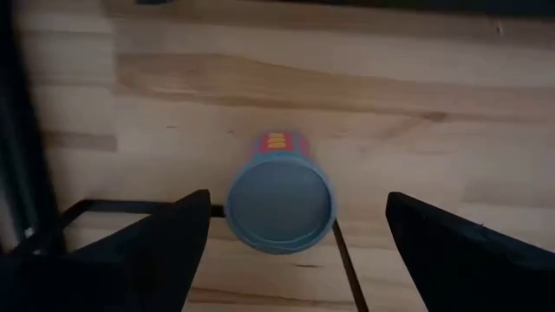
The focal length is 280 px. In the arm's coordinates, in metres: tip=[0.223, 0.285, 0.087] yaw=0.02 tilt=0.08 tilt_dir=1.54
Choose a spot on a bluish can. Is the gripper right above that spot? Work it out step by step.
Bluish can: at (280, 204)
Spot straight below the gripper: (298, 174)
Error right in the image ≈ -0.009 m
Error up in the image ≈ -0.019 m
Image right, in the arm's axes = (cos(yaw), sin(yaw)) = (cos(0.02), sin(0.02)) = (1.000, 0.020)
Image up, in the arm's axes = (-sin(yaw), cos(yaw)) = (-0.020, 1.000)
Move = error right * image right + error up * image up = -0.009 * (1.000, 0.020) + (-0.019) * (-0.020, 1.000) = (-0.009, -0.019) m
New position = tip + move = (0.223, 0.285) + (-0.009, -0.019) = (0.214, 0.266) m
Length of the move = sqrt((-0.009)^2 + (-0.019)^2) = 0.021 m
Lined up (within 0.02 m)? 0.021 >= 0.02, so no
